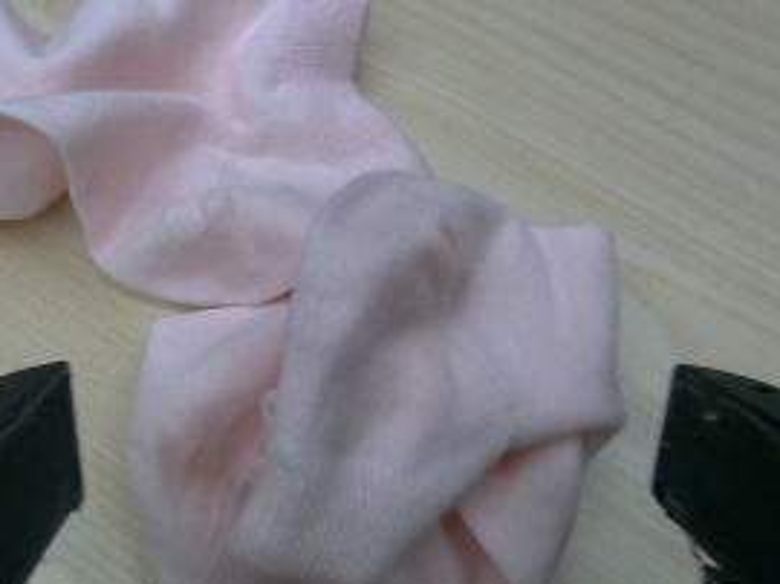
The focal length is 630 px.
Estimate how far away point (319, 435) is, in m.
0.099
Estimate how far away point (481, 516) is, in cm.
11.5
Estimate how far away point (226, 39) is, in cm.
15.6
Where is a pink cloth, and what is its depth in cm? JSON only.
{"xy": [374, 423], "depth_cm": 10.5}
